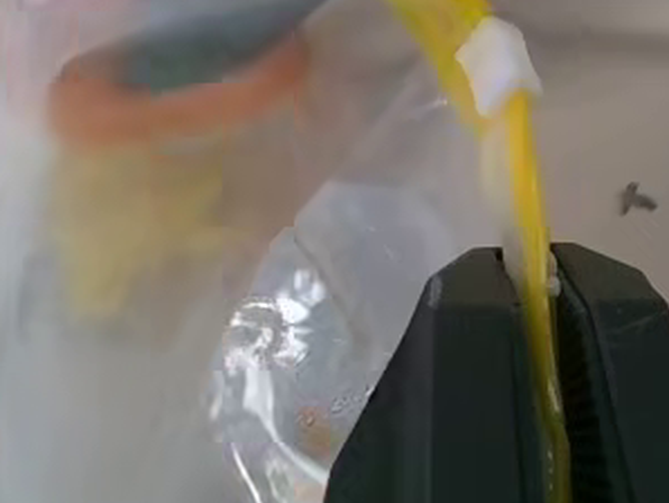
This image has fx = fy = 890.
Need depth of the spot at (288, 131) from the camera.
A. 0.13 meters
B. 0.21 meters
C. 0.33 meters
B. 0.21 meters
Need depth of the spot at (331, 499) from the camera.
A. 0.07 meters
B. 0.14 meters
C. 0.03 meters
A. 0.07 meters
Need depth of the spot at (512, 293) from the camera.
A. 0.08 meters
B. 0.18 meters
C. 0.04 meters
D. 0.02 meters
A. 0.08 meters
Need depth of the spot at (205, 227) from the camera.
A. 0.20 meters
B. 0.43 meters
A. 0.20 meters
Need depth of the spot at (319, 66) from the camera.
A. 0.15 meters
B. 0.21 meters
B. 0.21 meters
